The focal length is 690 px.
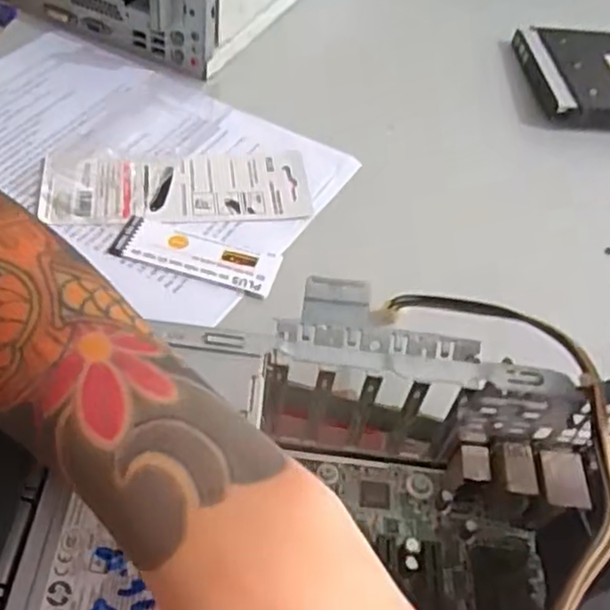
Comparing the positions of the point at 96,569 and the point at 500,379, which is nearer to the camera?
the point at 96,569

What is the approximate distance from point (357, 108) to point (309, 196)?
12.86 inches

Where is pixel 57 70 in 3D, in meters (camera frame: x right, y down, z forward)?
(-0.210, -0.197, 0.562)

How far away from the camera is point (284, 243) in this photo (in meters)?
0.45

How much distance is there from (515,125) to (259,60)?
23.3 centimetres

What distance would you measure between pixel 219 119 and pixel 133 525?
0.41m

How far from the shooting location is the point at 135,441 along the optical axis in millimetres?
185

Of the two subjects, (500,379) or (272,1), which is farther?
(272,1)

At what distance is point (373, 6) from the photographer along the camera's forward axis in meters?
0.75

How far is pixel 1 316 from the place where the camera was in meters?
0.21

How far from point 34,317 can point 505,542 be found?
0.24 metres

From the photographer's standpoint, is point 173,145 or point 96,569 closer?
point 96,569

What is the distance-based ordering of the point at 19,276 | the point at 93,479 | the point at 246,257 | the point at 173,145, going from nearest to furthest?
the point at 93,479
the point at 19,276
the point at 246,257
the point at 173,145

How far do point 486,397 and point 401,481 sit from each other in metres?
0.07

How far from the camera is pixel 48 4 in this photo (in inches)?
23.75

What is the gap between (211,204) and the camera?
0.47 m

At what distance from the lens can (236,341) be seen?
11.16 inches

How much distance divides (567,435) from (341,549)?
0.19 m

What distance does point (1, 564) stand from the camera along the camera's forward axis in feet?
0.71

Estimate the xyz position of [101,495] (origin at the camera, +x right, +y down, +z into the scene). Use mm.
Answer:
(-56, 52, 181)

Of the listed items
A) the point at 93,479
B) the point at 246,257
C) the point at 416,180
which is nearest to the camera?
the point at 93,479

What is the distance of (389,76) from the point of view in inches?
30.61

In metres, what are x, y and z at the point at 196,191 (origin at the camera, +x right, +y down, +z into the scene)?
(-0.078, -0.079, 0.477)
